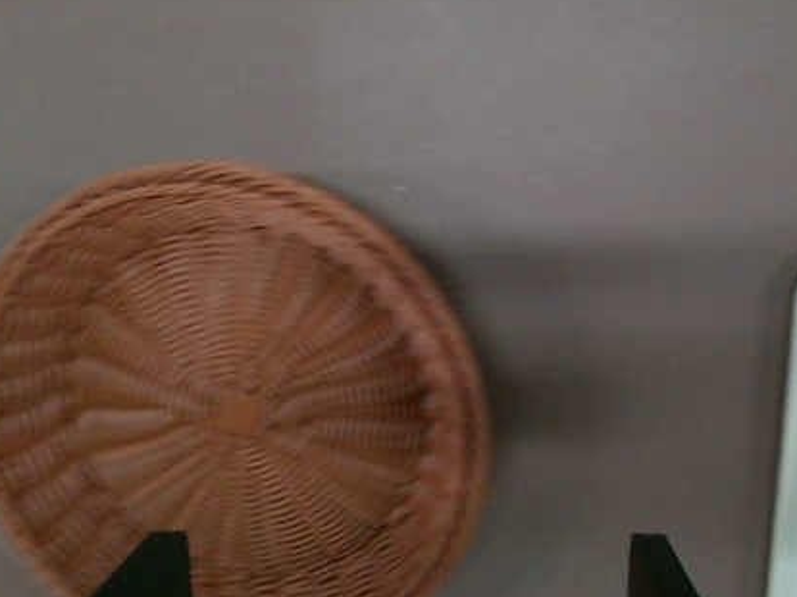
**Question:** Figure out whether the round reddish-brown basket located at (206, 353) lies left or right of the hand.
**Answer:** left

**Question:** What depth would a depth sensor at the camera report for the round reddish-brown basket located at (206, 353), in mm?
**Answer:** around 436 millimetres

